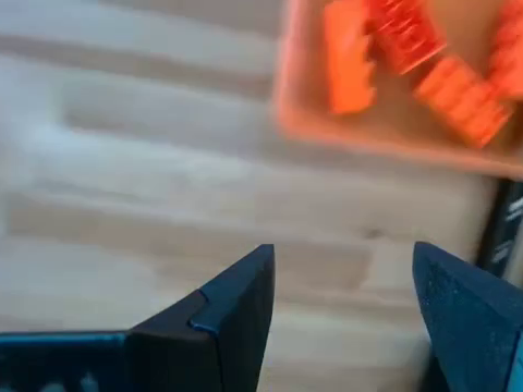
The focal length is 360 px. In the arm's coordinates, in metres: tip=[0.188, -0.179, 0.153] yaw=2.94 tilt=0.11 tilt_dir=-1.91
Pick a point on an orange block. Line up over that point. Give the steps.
Orange block: at (453, 88)
Where the gripper would land: (325, 166)
Gap right in the image ~ 0.085 m
Gap up in the image ~ 0.057 m
Image right, in the arm's axes = (cos(yaw), sin(yaw)) = (cos(2.94), sin(2.94)) = (-0.980, 0.200)
Image up, in the arm's axes = (-sin(yaw), cos(yaw)) = (-0.200, -0.980)
Move = gap right * image right + gap up * image up = 0.085 * (-0.980, 0.200) + 0.057 * (-0.200, -0.980) = (-0.095, -0.039) m
Target = tip + move = (0.188, -0.179) + (-0.095, -0.039) = (0.093, -0.218) m
Distance to move = sqrt((-0.095)**2 + (-0.039)**2) = 0.103 m
Already lined up (within 0.02 m)? 0.103 >= 0.02, so no
